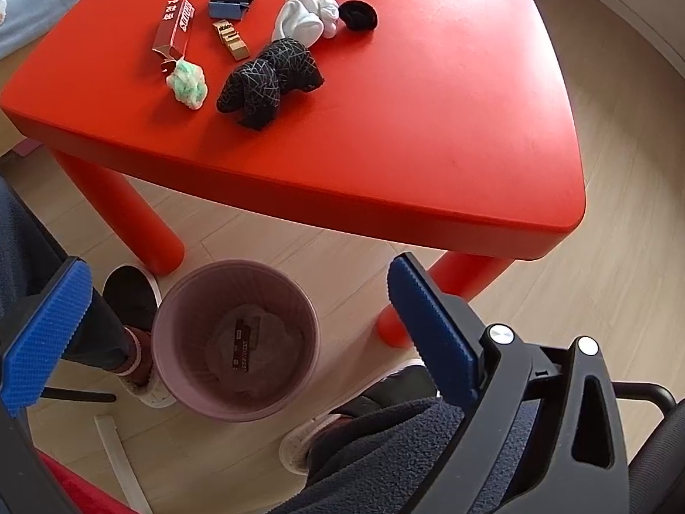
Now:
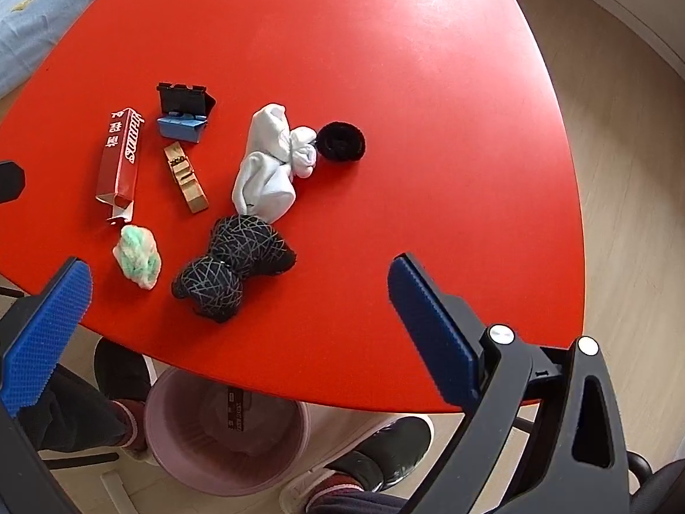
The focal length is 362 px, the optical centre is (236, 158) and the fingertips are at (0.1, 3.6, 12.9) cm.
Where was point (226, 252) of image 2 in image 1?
[269, 54]
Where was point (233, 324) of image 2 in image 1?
[270, 131]
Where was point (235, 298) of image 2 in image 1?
[275, 95]
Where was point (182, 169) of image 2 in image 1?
[228, 31]
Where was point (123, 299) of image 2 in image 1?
[171, 120]
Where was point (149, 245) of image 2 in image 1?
[198, 75]
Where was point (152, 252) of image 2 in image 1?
[200, 80]
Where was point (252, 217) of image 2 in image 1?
[289, 39]
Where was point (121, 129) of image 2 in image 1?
[176, 9]
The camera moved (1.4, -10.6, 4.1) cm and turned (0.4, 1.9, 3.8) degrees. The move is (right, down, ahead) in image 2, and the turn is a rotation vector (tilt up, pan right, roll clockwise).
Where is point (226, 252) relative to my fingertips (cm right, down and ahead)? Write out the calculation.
Same point in image 1: (269, 54)
Lens distortion: small
Without the rotation = (269, 54) rotated by (-0.4, -1.9, -3.8) degrees = (250, 55)
Shift in y = 55 - 252 = -197 px
Pixels from centre = 55 - 158 = -103 px
Depth = (focal length * move down - pixels from centre * move ahead) / shift = (362 * (-10.6) - (-103) * 4.1) / (-197) = (-3837.2 - (-422.3)) / (-197) = -3414.9 / (-197) = 17.3 cm
Right of the camera = (x - centre x) * depth / focal length = (226 - 236) * 17.3 / 362 = -0.5 cm
Down from the camera = (y - centre y) * depth / focal length = (252 - 158) * 17.3 / 362 = 4.5 cm
Offset = (right, down, depth) - fingertips = (-0.5, 4.5, 17.3) - (0.1, 3.6, 12.9) = (-0.6, 0.9, 4.4) cm
Between the fingers? no
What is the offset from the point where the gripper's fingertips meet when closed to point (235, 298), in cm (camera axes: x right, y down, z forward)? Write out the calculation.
Same point in image 1: (275, 95)
Lens distortion: small
Without the rotation = (275, 95) rotated by (-0.4, -1.9, -3.8) degrees = (259, 96)
Shift in y = 96 - 298 = -202 px
Pixels from centre = 96 - 158 = -62 px
Depth = (focal length * move down - pixels from centre * move ahead) / shift = (362 * (-10.6) - (-62) * 4.1) / (-202) = (-3837.2 - (-254.2)) / (-202) = -3583 / (-202) = 17.7 cm
Right of the camera ~ -0.1 cm
Down from the camera ~ 7.2 cm
Offset = (right, down, depth) - fingertips = (-0.1, 7.2, 17.7) - (0.1, 3.6, 12.9) = (-0.2, 3.6, 4.8) cm
Between the fingers? no
